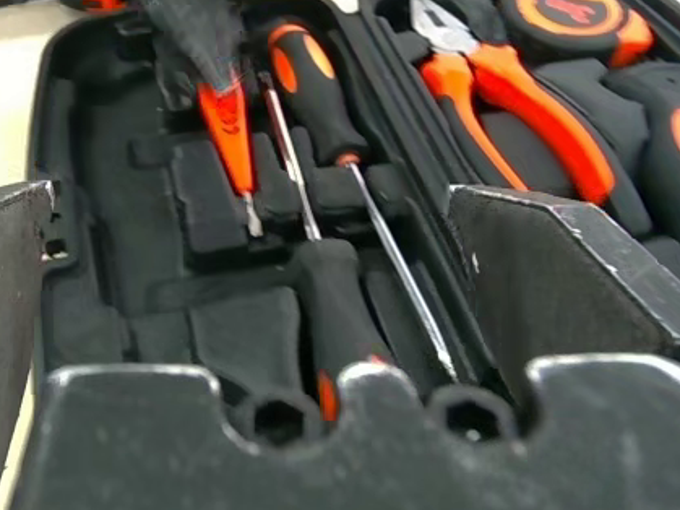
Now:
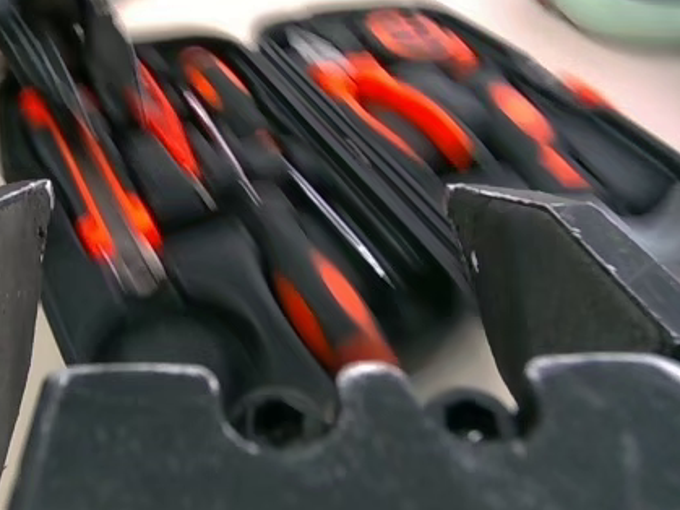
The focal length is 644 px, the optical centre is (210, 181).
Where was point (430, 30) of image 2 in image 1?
[596, 0]
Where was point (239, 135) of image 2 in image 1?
[310, 150]
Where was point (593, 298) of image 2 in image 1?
on the gripper
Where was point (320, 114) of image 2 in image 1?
[419, 127]
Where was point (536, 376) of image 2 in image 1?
on the gripper
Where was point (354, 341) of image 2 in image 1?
hidden
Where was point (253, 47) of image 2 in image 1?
[348, 19]
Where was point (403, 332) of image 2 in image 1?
hidden
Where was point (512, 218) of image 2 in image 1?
on the gripper
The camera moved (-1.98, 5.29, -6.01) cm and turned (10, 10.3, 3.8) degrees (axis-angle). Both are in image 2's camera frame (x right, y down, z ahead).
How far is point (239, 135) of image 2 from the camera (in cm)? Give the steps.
In image 1: (310, 150)
Lens distortion: small
Corrected for the turn = (310, 150) rotated by (-10, -10.3, -3.8) degrees = (195, 260)
Shift in y = 260 - 135 = 125 px
Pixels from centre = 260 - 181 = 79 px
Depth = (focal length * move down - pixels from centre * move ahead) / shift = (644 * 5.29 - 79 * (-6.01)) / 125 = (3406.76 - (-474.79)) / 125 = 3881.55 / 125 = 31.1 cm
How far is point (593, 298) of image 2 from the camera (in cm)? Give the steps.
In image 1: it moves with the camera, so can't triangulate
Depth by eye: about 6.7 cm
